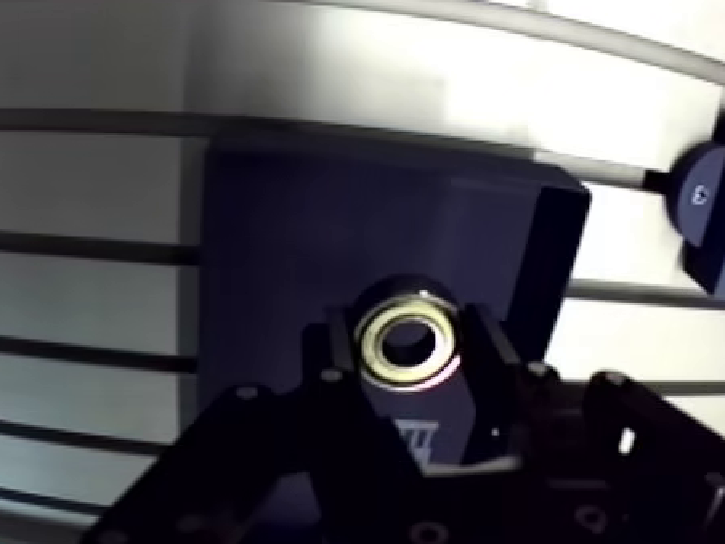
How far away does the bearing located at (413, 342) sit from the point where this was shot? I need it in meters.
Approximately 0.186 meters.
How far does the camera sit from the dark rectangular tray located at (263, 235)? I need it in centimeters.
Roughly 21.4 centimeters from the viewpoint.
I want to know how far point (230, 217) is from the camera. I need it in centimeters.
Around 21.0 centimeters.
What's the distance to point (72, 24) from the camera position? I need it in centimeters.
18.1 centimeters, roughly.
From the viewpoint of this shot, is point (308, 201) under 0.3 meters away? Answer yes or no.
Yes
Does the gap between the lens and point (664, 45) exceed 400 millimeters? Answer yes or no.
No
